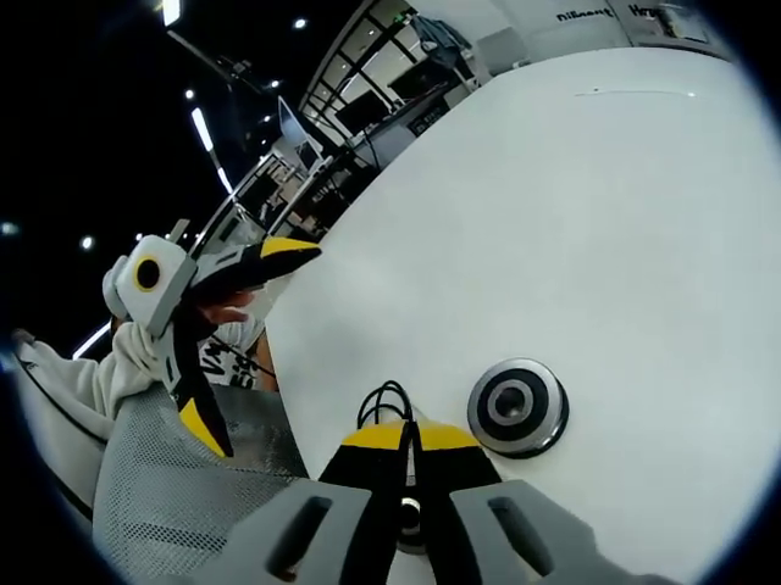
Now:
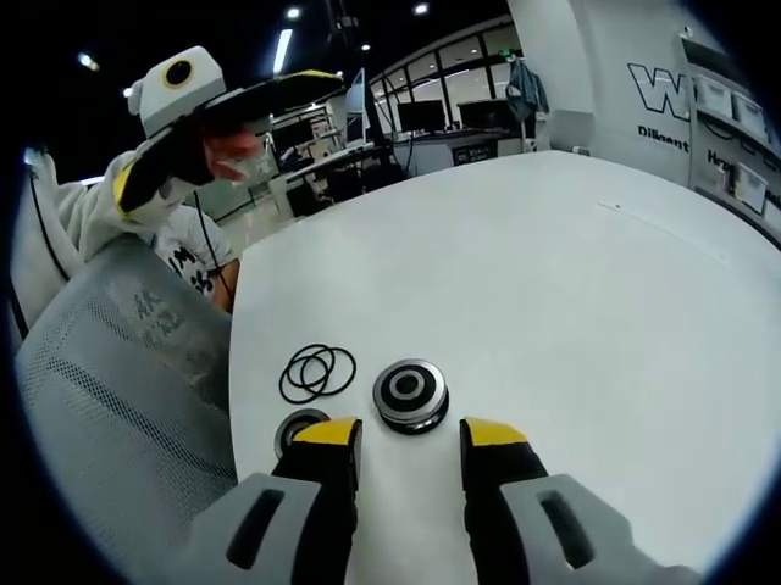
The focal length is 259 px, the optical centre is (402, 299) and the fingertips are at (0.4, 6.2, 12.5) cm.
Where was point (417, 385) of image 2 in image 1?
[524, 398]
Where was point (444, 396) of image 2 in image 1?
[561, 395]
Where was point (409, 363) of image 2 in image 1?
[498, 372]
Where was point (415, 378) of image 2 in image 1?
[517, 389]
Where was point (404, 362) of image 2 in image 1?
[491, 373]
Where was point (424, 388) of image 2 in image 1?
[533, 398]
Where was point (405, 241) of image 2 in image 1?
[413, 229]
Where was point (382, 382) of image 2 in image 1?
[476, 410]
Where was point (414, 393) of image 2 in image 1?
[524, 410]
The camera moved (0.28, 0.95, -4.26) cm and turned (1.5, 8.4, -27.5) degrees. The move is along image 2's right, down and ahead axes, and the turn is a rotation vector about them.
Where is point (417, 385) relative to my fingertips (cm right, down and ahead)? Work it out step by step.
In image 1: (524, 398)
Lens distortion: too large to triangulate
Estimated depth ≈ 13.7 cm
Right of the camera ≈ 0.8 cm
Down from the camera ≈ 4.8 cm
From the fingertips = (right, down, depth) − fingertips = (0.8, 4.8, 13.7) − (0.4, 6.2, 12.5) = (0.4, -1.4, 1.2) cm
Between the fingers? maybe
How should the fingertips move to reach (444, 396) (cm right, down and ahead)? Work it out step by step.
In image 1: (561, 395)
Lens distortion: too large to triangulate
Estimated depth ≈ 13.4 cm
Right of the camera ≈ 2.3 cm
Down from the camera ≈ 5.4 cm
From the fingertips = (right, down, depth) − fingertips = (2.3, 5.4, 13.4) − (0.4, 6.2, 12.5) = (1.9, -0.8, 0.9) cm
Between the fingers? maybe
